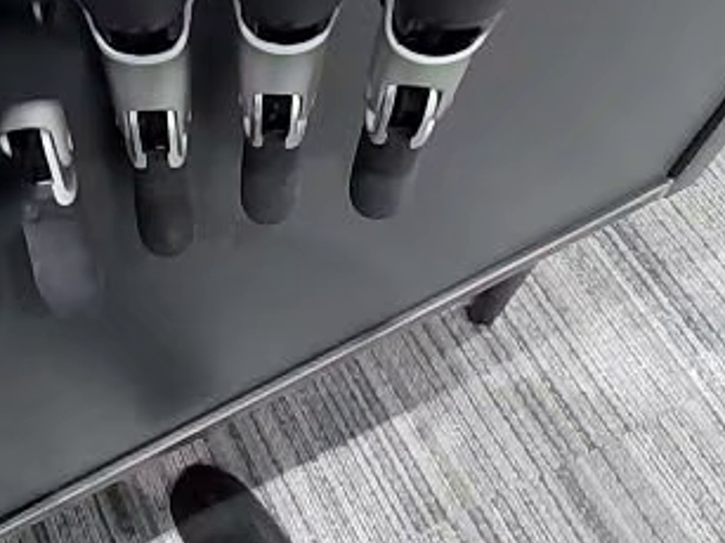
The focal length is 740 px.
So which is further, point <277, 152> or point <3, 489>?
Answer: Point <3, 489>.
So which is further, point <577, 395> or point <147, 36>?
Answer: Point <577, 395>.
So which is further, point <686, 319> or point <69, 298>?
Answer: Point <686, 319>.
